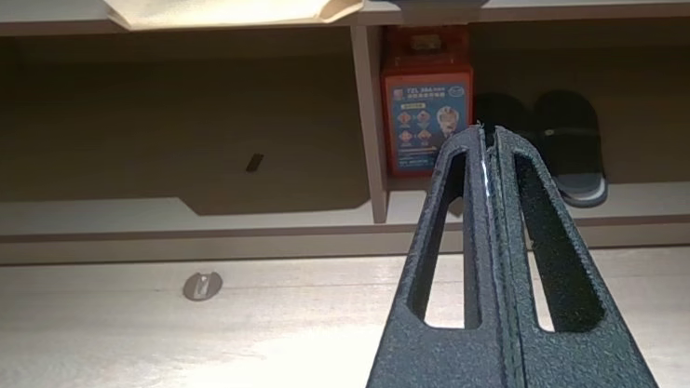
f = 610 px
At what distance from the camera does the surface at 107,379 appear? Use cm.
89.5 cm
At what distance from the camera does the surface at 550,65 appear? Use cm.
119.2 cm
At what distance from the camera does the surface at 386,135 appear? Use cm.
95.0 cm
